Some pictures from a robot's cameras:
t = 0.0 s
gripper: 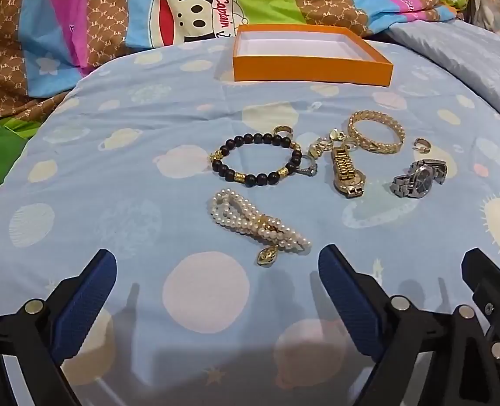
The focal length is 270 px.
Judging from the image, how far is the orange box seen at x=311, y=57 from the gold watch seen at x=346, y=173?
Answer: about 17.5 centimetres
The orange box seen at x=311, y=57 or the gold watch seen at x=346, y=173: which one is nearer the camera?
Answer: the gold watch
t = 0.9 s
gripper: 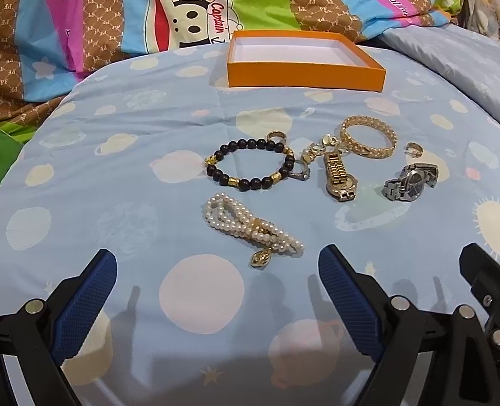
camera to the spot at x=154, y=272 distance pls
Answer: about 15.0 centimetres
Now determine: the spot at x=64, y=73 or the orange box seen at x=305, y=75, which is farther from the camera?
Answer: the spot at x=64, y=73
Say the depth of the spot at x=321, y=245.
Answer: about 16.2 centimetres
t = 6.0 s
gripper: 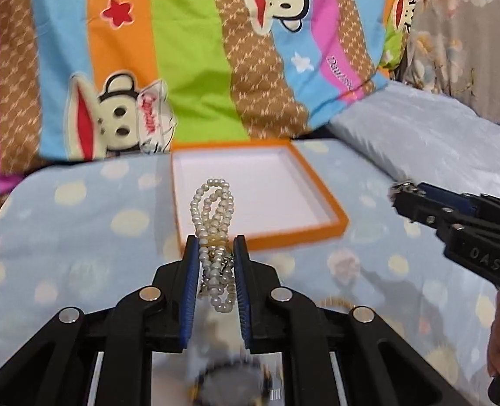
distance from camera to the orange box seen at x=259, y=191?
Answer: about 39.6 centimetres
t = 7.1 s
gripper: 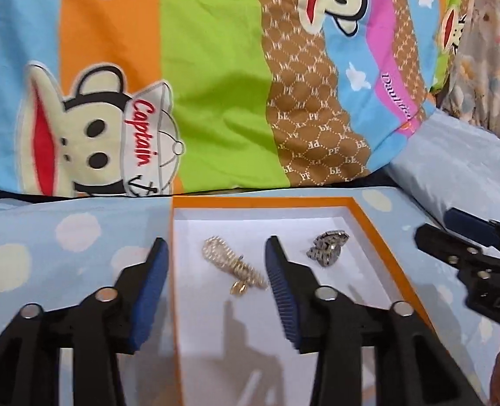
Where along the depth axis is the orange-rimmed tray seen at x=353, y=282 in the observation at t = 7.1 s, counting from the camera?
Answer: about 24.7 centimetres
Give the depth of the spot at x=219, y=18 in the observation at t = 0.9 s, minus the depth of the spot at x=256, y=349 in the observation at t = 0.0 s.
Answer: 36.8 centimetres
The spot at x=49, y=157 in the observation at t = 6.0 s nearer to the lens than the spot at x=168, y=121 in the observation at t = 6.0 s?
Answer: yes
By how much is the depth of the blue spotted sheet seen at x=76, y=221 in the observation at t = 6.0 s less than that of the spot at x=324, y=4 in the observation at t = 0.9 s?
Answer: 20.0 centimetres
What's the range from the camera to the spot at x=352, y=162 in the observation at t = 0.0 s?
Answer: about 18.9 centimetres
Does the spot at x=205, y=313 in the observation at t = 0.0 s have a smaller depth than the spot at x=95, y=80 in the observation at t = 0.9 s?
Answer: yes
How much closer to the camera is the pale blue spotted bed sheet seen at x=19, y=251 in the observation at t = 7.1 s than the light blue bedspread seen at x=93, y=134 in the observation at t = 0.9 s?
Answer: 7.4 centimetres
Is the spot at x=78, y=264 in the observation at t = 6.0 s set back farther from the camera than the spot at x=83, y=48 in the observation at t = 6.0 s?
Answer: no
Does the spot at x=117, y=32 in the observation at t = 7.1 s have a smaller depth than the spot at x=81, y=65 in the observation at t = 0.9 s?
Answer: yes
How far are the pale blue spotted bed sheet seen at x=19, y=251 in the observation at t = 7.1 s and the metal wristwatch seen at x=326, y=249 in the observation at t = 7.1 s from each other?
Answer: about 29.7 centimetres
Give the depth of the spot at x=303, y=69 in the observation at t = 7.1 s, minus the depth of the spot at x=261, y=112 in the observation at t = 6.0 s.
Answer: -16.1 centimetres
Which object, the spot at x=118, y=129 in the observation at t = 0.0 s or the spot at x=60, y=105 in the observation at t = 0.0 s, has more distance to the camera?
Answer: the spot at x=60, y=105 in the observation at t = 0.0 s
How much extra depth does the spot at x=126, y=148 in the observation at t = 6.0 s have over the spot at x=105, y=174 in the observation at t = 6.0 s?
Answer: about 6.5 centimetres
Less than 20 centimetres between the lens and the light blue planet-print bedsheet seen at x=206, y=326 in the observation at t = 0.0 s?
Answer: yes
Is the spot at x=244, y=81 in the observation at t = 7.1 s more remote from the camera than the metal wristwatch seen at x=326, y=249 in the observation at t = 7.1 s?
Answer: yes
